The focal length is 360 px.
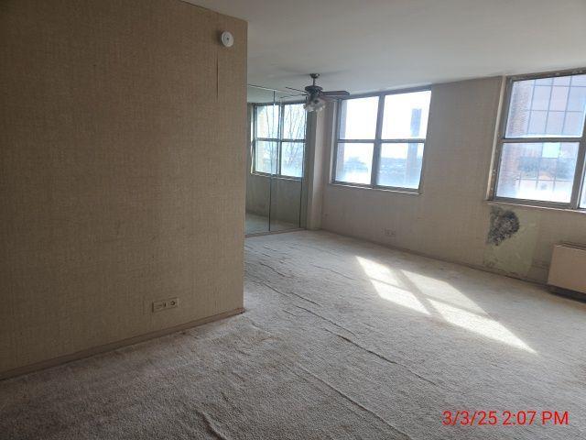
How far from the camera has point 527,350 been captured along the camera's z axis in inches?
103

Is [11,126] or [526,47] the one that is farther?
[526,47]

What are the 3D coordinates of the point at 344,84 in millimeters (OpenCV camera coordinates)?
(733, -1913, 5066)

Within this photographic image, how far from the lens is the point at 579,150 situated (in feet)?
12.3

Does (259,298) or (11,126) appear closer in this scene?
(11,126)

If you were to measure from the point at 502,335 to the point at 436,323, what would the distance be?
0.49 m

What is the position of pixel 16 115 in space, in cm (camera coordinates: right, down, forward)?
(-147, -56, 190)

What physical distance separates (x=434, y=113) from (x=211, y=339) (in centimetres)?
407

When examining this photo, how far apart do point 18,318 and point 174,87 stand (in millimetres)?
1681

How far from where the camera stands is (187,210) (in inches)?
102

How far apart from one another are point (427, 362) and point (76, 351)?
2.27 metres

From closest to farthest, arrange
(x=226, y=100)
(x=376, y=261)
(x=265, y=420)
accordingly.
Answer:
(x=265, y=420), (x=226, y=100), (x=376, y=261)

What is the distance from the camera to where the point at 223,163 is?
2.74m

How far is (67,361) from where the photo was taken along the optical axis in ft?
7.29

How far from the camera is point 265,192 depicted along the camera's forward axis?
6.64m

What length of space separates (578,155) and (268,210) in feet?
15.1

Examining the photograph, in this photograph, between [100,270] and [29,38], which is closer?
[29,38]

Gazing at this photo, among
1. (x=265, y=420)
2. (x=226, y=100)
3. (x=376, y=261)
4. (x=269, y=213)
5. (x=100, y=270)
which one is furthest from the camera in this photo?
(x=269, y=213)

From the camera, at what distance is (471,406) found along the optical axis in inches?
78.5

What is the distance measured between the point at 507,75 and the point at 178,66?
12.3 feet

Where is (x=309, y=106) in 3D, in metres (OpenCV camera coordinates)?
(0.20, -1.37, 4.33)

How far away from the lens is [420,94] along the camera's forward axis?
5.06 metres

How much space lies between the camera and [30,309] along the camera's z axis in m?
2.05
